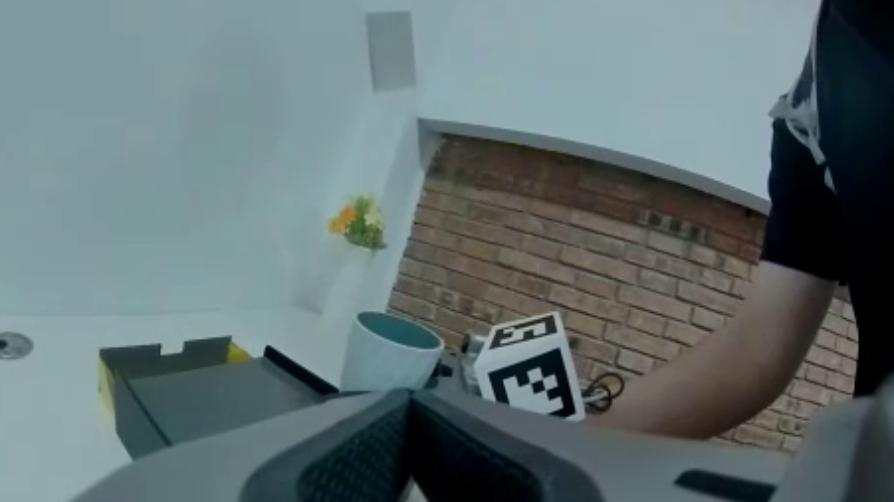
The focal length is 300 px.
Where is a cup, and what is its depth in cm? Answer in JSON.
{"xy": [395, 350], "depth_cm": 21.1}
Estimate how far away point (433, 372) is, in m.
0.243
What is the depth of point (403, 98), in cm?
82.6
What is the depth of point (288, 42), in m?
0.553
